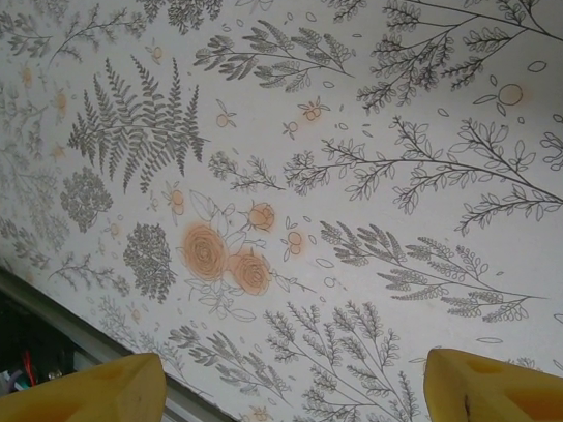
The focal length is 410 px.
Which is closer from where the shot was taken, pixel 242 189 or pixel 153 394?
pixel 153 394

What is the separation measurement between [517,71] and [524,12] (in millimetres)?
23

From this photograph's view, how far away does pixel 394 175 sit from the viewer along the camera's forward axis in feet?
0.659

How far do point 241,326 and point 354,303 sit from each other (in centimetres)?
8.7

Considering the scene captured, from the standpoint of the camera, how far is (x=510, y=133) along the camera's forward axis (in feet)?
0.561

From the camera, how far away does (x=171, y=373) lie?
31.9 cm

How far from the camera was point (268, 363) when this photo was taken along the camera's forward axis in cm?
26.3

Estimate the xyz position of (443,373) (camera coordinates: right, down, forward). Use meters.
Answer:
(0.034, 0.034, 0.082)

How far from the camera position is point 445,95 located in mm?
183

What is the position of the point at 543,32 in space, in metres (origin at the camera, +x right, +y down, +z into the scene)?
(0.106, -0.072, 0.160)

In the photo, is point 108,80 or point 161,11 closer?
point 161,11

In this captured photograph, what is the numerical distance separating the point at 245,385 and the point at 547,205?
0.702ft

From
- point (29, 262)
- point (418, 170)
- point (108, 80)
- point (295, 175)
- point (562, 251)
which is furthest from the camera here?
point (29, 262)

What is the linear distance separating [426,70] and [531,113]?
49 mm

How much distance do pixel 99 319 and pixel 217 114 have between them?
0.744ft

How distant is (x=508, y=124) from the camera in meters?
0.171

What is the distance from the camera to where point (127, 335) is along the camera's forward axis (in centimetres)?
34.3

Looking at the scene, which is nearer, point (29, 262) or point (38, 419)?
point (38, 419)

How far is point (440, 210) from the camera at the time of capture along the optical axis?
19.1cm

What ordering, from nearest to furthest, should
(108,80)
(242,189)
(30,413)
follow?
(30,413), (242,189), (108,80)

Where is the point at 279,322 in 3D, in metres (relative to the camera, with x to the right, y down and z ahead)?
(-0.001, 0.070, 0.253)

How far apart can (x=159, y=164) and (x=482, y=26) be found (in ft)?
0.711

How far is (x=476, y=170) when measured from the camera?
180 millimetres
